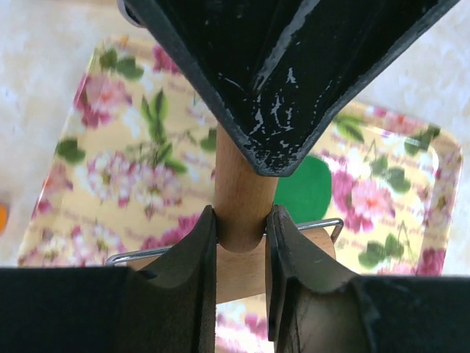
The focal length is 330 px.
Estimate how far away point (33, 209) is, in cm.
24.4
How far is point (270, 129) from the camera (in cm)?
8.4
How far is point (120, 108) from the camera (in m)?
0.256
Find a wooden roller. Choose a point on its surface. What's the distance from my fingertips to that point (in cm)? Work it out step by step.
Where the fingertips would meet: pixel (247, 213), depth: about 14.9 cm
Wooden roller: pixel (245, 189), depth: about 11.4 cm
Ahead = object depth - fingertip depth = 11.4 - 14.9 = -3.5 cm
Right of the fingertips: about -0.1 cm
Down from the fingertips: about -1.3 cm
Straight-line distance = sqrt(ahead^2 + right^2 + down^2) = sqrt((-3.5)^2 + (-0.1)^2 + (-1.3)^2) = 3.7 cm
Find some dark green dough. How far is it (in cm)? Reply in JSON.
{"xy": [303, 192], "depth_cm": 25.1}
